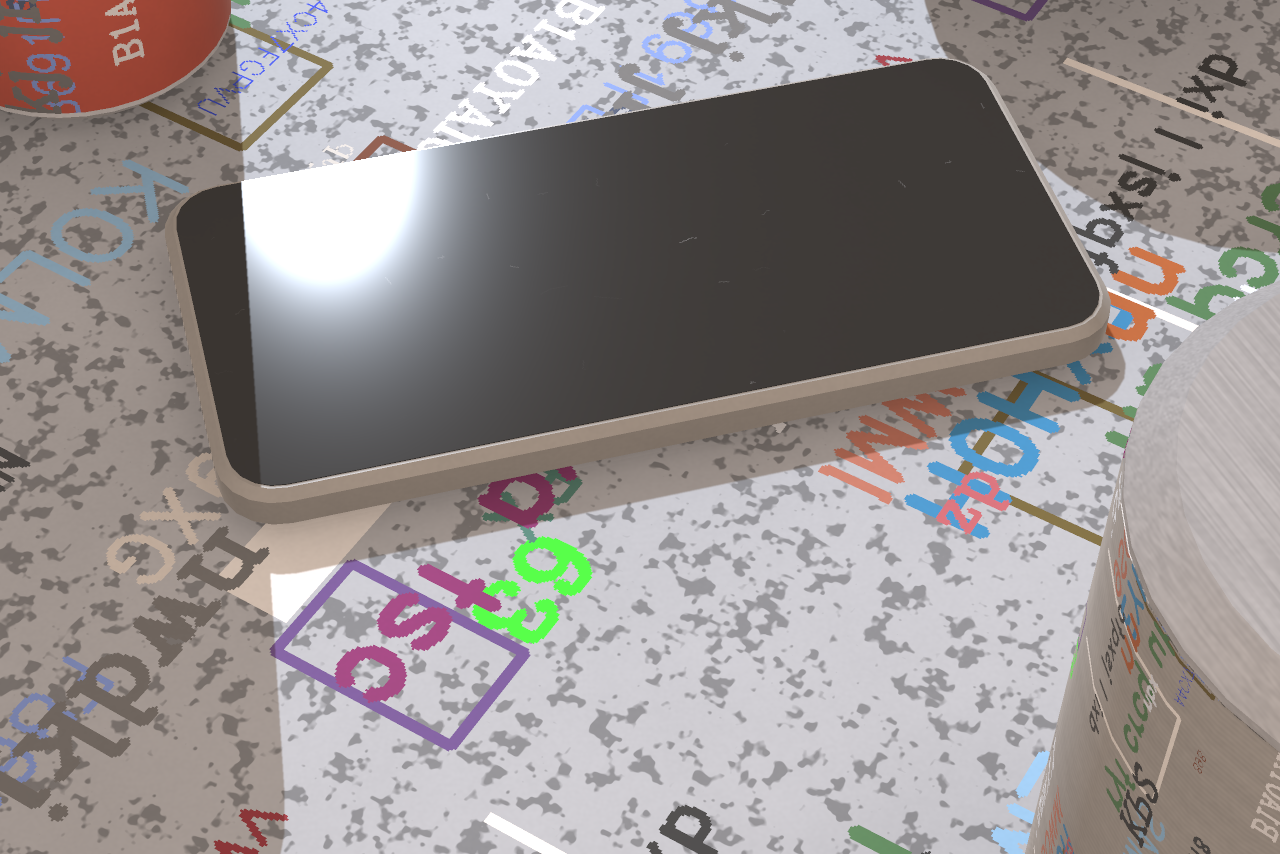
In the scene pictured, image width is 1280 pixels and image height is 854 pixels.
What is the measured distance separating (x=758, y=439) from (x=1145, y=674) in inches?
6.48

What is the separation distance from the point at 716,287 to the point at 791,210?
21mm

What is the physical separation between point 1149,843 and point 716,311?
0.559ft

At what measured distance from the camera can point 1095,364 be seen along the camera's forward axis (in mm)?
390

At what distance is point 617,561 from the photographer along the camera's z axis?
0.364m

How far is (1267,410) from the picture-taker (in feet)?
0.729

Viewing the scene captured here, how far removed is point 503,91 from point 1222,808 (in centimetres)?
24.6

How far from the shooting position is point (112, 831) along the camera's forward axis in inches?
13.12

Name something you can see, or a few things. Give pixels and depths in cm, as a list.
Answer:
- phone (620, 286): 38.9 cm

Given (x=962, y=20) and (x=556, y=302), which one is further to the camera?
(x=962, y=20)

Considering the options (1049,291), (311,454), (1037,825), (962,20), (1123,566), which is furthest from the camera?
(962,20)

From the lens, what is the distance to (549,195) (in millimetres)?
402

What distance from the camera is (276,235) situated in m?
0.396

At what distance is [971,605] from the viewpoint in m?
0.359

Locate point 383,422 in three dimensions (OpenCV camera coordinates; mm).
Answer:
(-38, -1, 370)

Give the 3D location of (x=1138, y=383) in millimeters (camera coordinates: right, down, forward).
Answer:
(78, -7, 388)

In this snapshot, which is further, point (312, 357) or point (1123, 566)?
point (312, 357)

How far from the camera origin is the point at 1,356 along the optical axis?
38.9cm
